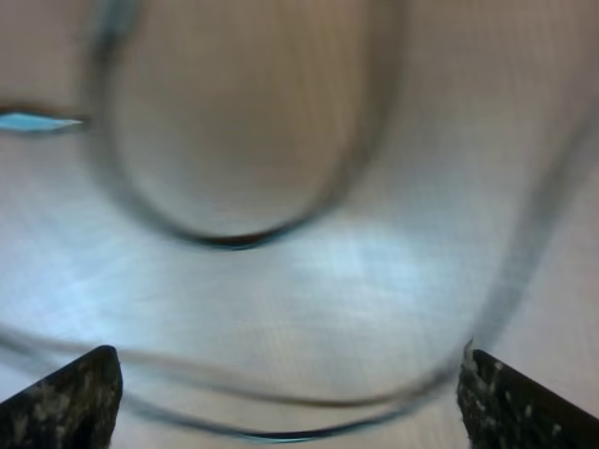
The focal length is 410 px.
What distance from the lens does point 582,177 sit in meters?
0.193

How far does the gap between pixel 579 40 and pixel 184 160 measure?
7.35 inches

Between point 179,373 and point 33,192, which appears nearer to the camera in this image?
point 33,192

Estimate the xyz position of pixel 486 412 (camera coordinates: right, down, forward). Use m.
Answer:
(0.038, 0.039, 0.083)

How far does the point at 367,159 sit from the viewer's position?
192mm

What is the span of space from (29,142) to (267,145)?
0.116 metres

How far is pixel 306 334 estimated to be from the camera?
21.5 centimetres

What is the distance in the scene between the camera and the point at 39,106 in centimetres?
18.9

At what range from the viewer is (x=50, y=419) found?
2.74 inches

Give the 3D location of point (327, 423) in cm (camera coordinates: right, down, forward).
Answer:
(1.6, 11.2, 22.8)

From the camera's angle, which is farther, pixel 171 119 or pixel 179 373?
pixel 179 373

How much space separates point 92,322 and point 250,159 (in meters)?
0.123

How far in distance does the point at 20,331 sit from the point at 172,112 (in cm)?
14.8

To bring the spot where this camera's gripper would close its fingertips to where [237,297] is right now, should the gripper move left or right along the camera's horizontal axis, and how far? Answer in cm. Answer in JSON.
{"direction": "left", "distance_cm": 3.0}

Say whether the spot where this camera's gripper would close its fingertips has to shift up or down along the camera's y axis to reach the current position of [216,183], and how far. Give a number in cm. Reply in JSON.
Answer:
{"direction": "up", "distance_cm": 5.4}

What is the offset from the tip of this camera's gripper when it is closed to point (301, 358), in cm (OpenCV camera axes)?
(0.3, 3.8, 12.3)

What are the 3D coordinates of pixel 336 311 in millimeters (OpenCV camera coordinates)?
(19, 45, 211)

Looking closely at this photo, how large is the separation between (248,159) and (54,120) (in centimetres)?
9.5

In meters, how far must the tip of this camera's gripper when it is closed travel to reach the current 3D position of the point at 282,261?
0.111

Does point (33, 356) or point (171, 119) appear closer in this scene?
point (171, 119)

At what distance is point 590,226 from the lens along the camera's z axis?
0.199 metres

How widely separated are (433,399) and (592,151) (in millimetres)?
149

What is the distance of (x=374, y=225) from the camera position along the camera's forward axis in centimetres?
20.0

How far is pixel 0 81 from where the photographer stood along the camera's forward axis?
0.186m

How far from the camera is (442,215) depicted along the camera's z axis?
19.8 centimetres
